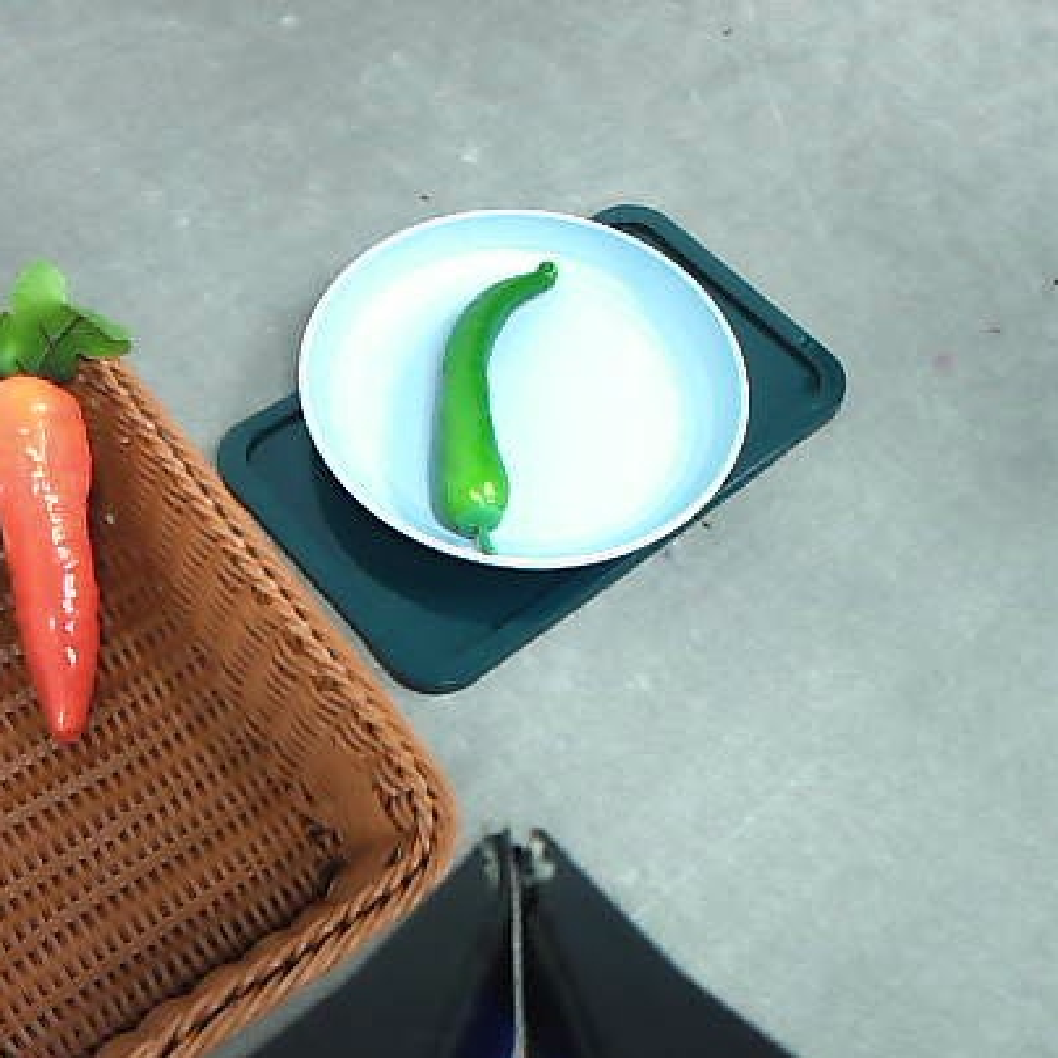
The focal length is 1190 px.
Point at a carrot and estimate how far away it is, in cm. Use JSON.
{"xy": [30, 420], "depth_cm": 45.8}
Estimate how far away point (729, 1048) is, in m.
0.084
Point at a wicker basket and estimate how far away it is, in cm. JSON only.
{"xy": [6, 915], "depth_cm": 41.9}
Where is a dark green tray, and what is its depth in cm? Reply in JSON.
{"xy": [441, 616], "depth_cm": 48.8}
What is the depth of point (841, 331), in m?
0.576
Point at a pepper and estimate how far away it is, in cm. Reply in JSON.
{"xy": [472, 483], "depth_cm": 49.1}
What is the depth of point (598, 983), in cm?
9.4
